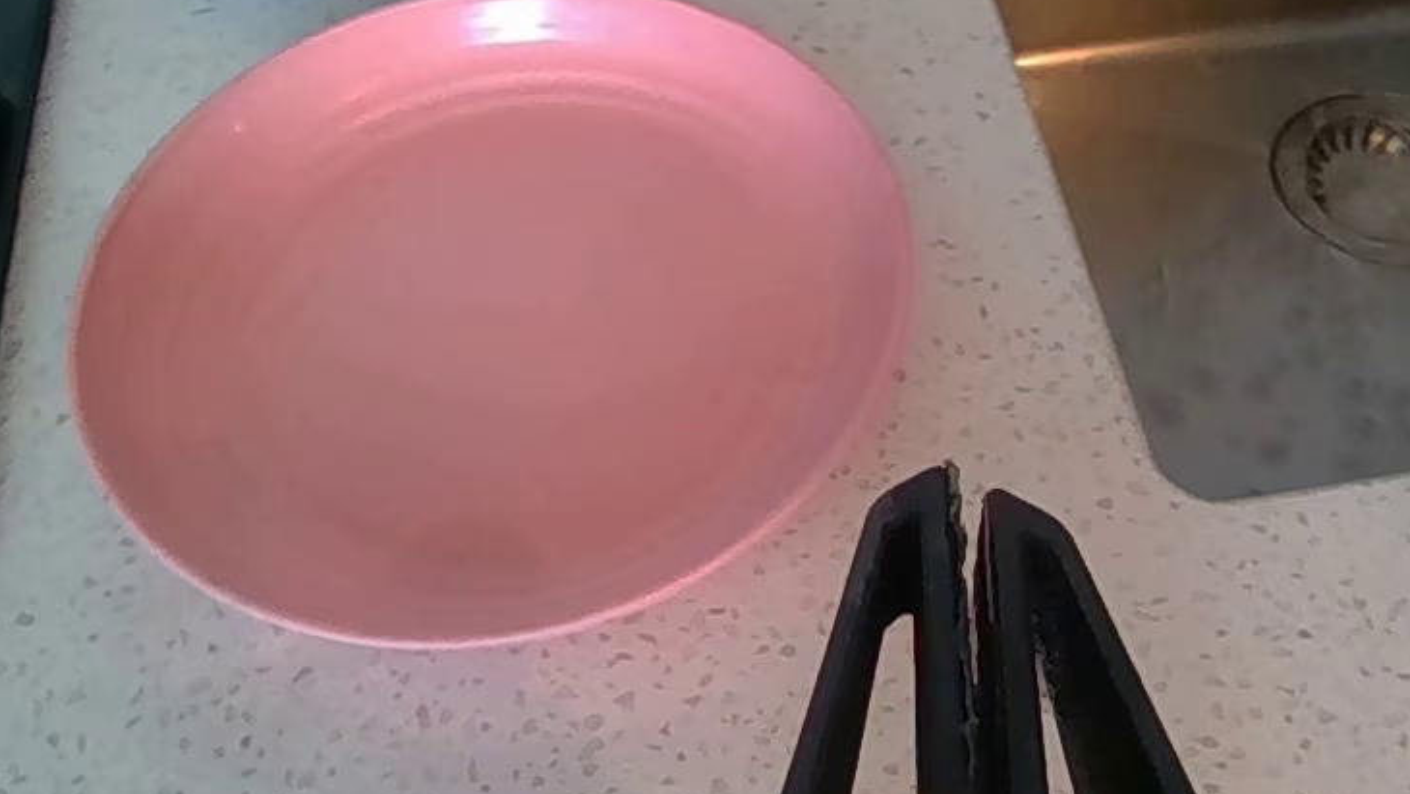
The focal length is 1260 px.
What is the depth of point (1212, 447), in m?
0.547
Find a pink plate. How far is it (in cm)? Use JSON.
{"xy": [497, 290], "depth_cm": 34.6}
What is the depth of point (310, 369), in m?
0.332
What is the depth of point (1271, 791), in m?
0.278
